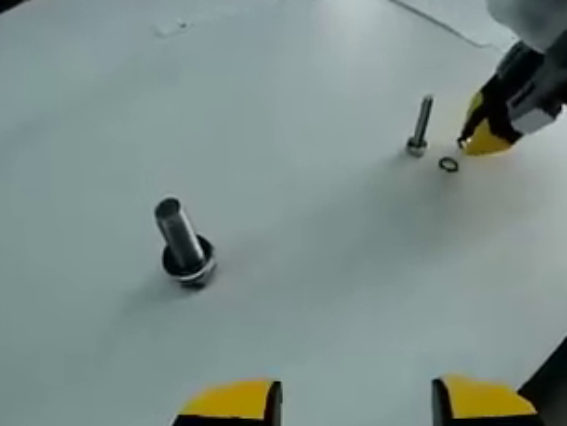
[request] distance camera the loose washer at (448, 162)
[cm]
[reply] 33.1 cm.
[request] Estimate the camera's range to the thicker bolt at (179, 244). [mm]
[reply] 239 mm.
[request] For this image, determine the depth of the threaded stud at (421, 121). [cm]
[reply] 31.3 cm.
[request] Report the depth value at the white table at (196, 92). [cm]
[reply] 41.6 cm.
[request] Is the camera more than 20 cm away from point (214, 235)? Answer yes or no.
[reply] Yes.
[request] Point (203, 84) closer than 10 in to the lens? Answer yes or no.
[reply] No.
